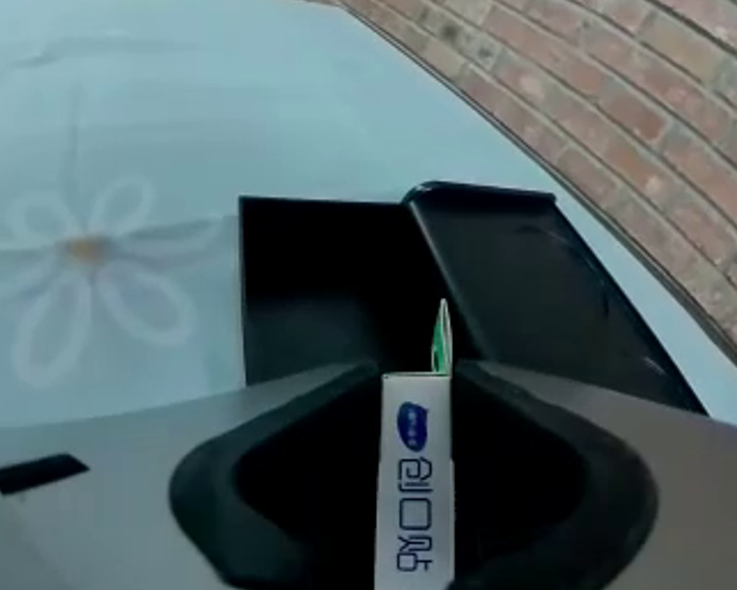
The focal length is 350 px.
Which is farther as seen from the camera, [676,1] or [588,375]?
[676,1]

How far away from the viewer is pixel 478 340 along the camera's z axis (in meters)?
0.156

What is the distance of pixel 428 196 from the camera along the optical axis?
198 millimetres

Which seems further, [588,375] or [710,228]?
[710,228]

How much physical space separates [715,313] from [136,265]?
2.089 feet

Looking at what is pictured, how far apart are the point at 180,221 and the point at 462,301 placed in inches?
7.22

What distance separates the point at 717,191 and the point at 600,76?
0.757 ft

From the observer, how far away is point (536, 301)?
0.180m

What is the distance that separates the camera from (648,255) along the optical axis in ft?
1.331

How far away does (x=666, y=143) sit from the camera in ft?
1.067

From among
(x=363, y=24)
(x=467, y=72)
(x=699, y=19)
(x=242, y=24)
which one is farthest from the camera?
(x=363, y=24)

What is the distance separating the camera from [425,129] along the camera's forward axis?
402mm

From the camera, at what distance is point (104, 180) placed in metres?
0.211

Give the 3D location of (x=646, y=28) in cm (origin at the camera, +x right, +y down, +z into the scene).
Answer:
(36.5, -33.1, 27.5)

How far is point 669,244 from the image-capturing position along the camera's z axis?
0.377 metres

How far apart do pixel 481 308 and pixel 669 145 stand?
41.8cm

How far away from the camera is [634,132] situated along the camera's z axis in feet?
1.154

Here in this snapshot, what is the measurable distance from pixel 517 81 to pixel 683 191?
0.309 metres

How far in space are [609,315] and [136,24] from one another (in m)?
0.607

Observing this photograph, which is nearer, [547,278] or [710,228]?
[547,278]

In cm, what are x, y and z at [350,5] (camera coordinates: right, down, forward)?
(-7.2, -70.8, 67.4)

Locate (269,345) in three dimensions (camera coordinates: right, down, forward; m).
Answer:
(-0.053, 0.028, 0.194)

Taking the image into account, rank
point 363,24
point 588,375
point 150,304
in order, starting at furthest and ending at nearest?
1. point 363,24
2. point 150,304
3. point 588,375
